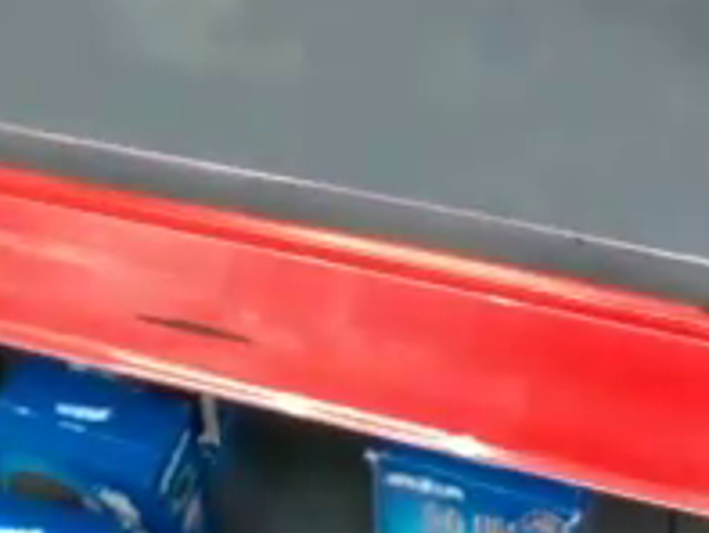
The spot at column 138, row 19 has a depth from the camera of 29cm.
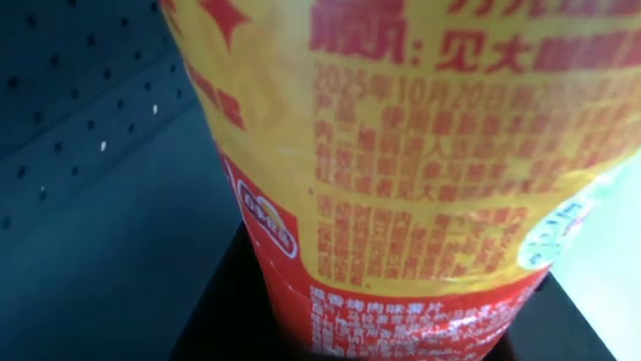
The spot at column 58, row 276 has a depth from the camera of 24cm.
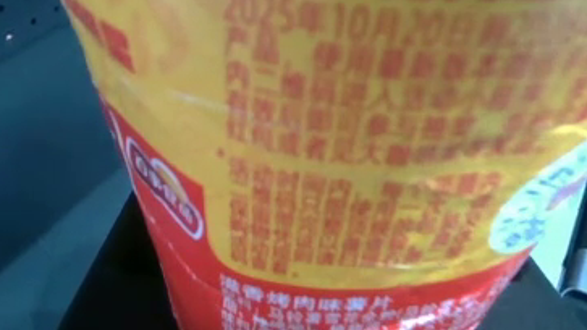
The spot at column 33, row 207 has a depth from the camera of 30cm.
